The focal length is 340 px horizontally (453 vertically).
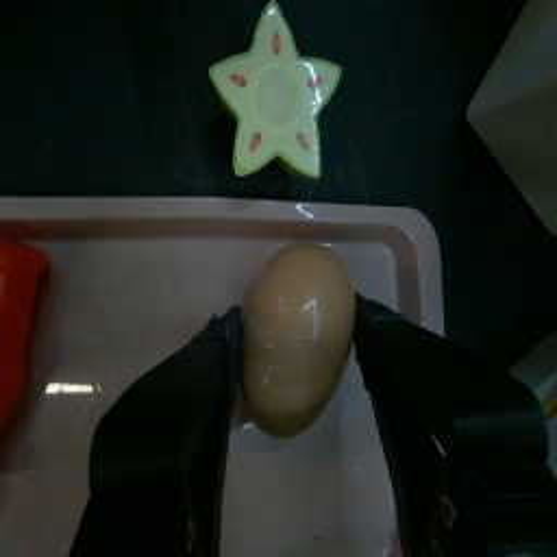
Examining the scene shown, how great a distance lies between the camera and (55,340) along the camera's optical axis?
0.131 m

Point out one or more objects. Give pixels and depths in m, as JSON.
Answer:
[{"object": "pink tray", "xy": [131, 262], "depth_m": 0.136}, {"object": "tan egg", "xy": [299, 333], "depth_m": 0.117}, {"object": "green star", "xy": [275, 88], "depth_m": 0.119}]

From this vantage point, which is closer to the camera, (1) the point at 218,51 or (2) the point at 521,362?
(1) the point at 218,51

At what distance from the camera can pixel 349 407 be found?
0.157m

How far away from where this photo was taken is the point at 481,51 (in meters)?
0.170

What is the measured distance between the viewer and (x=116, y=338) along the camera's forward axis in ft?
0.445

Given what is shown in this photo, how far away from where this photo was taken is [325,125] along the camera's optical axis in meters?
0.153

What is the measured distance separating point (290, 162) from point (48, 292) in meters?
0.100

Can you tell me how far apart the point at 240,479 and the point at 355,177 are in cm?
11.3

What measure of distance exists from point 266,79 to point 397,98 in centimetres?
7.4

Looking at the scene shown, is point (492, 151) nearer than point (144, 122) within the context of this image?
No

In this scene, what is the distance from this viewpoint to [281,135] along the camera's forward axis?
0.120 m

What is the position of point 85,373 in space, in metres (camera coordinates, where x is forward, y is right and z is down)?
(0.133, -0.077, 0.028)

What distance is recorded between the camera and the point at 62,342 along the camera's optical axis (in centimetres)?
13.2

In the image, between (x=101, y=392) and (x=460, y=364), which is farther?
(x=101, y=392)

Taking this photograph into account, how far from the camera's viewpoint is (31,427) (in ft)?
0.426

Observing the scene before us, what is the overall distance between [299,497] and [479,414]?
4.02 inches

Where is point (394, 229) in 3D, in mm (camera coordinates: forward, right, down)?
(153, 51, -16)
